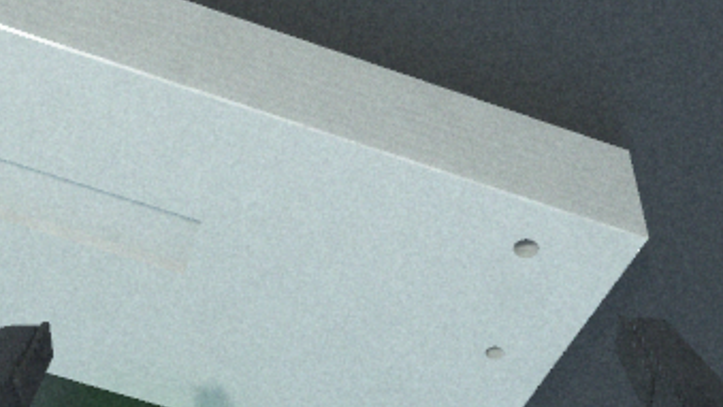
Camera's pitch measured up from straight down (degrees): 41
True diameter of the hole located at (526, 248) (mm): 5
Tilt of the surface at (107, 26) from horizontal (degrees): 90
